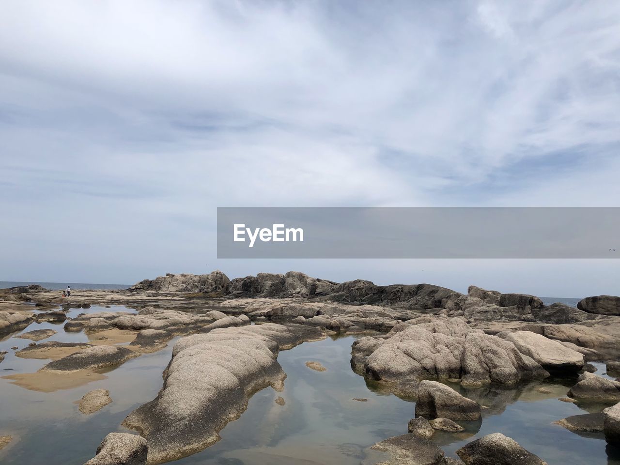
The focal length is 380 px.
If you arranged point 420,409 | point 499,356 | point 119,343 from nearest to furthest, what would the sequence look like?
point 420,409 < point 499,356 < point 119,343

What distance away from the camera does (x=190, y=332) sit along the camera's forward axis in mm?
41906

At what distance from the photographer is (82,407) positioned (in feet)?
56.2

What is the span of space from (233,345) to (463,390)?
48.8 feet

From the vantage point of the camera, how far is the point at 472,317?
5678cm

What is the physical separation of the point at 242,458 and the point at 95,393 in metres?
9.90

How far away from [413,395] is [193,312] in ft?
148

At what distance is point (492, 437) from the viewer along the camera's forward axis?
12.8m

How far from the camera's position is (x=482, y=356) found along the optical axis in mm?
26953

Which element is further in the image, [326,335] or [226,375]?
[326,335]

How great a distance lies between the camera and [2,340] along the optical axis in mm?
33875

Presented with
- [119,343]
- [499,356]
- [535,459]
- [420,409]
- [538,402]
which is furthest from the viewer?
[119,343]

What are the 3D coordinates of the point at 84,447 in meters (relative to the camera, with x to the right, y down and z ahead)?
(-7.90, 7.53, 13.34)

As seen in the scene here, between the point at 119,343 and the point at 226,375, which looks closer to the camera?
the point at 226,375

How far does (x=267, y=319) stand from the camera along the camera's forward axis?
61188 millimetres

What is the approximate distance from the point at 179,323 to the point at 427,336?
2933cm

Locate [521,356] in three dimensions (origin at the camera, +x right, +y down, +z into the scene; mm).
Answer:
(15457, 9027, 27844)

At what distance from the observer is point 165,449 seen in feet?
41.9

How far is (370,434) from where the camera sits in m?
16.1

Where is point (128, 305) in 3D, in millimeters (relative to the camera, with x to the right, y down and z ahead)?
(-35343, 14203, 74375)

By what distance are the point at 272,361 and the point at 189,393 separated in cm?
992

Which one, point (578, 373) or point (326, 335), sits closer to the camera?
point (578, 373)

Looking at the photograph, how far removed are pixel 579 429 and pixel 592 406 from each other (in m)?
5.34
